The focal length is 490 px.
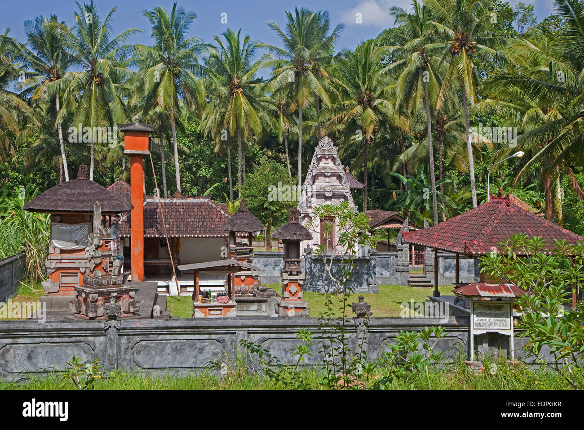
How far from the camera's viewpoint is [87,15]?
3005 cm

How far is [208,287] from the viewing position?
829 inches

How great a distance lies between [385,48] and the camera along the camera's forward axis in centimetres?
3012

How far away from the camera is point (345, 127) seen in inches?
1563

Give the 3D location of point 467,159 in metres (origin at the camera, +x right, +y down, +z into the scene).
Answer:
(12.32, -3.93, 34.44)

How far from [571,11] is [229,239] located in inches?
599

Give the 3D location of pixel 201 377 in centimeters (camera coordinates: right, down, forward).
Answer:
(-151, 269, 815)

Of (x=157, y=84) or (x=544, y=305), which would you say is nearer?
(x=544, y=305)

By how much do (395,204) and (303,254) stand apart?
19.4 meters

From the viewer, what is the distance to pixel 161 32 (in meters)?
32.5

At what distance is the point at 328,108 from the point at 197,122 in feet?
56.5

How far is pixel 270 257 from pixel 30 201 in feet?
37.7

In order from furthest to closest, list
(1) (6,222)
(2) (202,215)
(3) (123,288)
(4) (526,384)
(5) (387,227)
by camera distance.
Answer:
1. (5) (387,227)
2. (2) (202,215)
3. (1) (6,222)
4. (3) (123,288)
5. (4) (526,384)

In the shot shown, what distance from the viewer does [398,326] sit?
8.92 m

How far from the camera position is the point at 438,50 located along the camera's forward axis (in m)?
26.8

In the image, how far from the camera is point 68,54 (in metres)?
31.2

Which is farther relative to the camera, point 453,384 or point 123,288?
point 123,288

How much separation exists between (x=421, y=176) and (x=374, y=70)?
868 cm

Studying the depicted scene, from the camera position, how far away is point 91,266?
12992mm
